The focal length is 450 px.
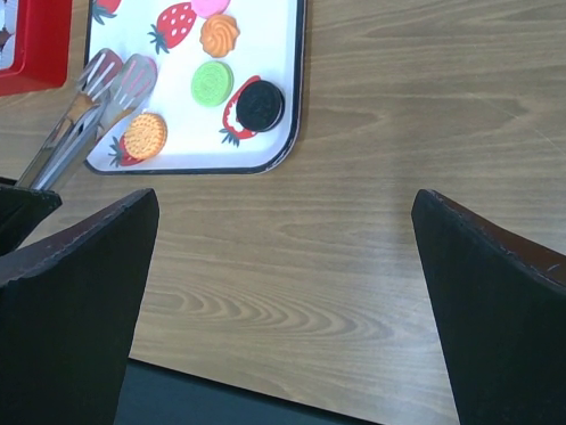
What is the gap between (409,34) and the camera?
0.36m

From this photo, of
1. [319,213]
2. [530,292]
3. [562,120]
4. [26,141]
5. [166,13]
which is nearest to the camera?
[530,292]

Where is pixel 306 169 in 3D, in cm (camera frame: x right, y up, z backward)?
(2.1, 3.8, -38.8)

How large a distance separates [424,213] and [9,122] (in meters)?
0.59

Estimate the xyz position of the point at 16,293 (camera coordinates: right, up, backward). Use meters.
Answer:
(-0.046, -0.014, -0.077)

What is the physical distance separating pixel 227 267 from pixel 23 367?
0.34m

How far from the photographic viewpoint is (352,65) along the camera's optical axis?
1.242ft

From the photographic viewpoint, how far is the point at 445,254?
0.412 ft

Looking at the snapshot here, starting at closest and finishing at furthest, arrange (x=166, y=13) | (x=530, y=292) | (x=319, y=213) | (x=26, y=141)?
(x=530, y=292), (x=319, y=213), (x=166, y=13), (x=26, y=141)

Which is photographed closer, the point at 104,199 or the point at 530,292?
the point at 530,292

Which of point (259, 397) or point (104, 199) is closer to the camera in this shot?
point (259, 397)

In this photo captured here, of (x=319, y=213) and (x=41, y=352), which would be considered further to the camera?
(x=319, y=213)

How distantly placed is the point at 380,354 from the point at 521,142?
19.2cm

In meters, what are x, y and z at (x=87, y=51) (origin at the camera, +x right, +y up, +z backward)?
(-0.225, 0.185, -0.500)

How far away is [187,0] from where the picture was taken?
442 mm

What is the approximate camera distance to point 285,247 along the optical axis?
1.289ft

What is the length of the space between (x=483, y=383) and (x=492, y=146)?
0.876 feet

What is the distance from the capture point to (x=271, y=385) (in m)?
0.39

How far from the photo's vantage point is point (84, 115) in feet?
1.50

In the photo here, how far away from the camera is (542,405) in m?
0.08

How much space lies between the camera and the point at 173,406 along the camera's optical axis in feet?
1.43

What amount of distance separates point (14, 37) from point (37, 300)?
0.55m

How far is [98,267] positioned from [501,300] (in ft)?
0.30
